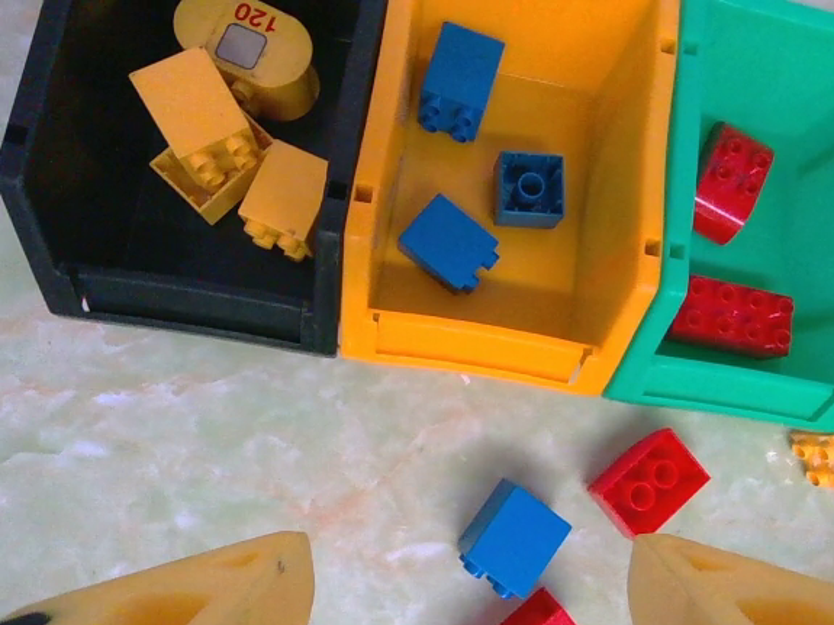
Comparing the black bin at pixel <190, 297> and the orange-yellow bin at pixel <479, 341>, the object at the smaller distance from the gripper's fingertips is the orange-yellow bin.
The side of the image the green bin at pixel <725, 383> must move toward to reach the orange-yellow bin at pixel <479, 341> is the left.
